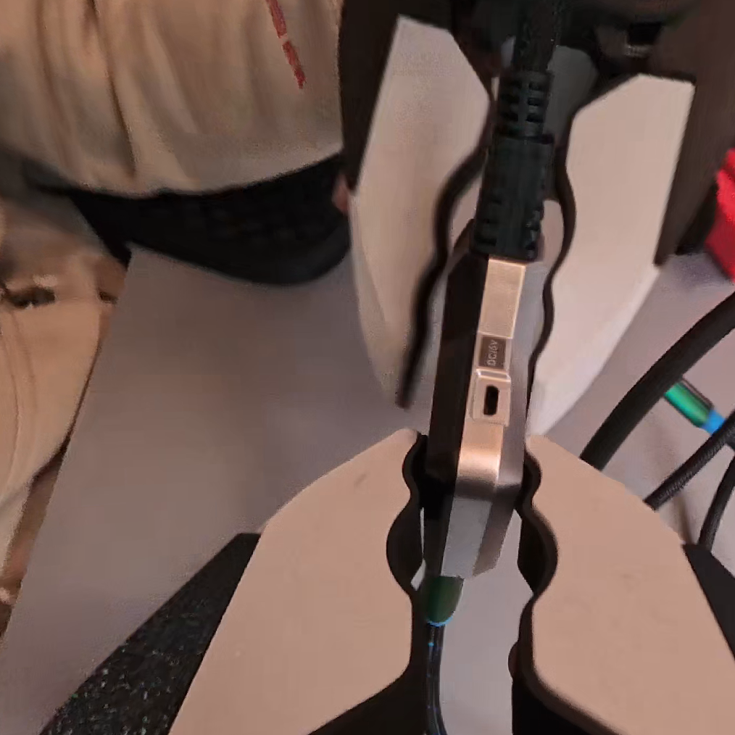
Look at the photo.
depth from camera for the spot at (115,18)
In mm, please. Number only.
337

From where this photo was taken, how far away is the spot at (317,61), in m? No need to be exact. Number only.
0.30

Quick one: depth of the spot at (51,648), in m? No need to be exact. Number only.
0.30

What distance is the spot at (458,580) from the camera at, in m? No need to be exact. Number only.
0.12

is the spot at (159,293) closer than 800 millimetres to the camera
yes

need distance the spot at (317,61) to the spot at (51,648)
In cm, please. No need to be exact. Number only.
30

